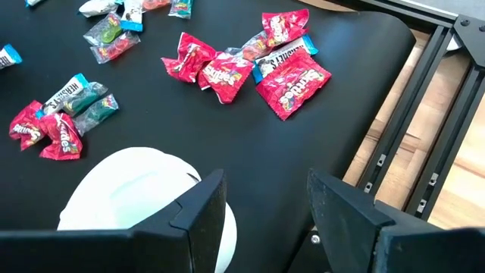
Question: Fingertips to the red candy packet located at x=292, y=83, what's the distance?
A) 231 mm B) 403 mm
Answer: A)

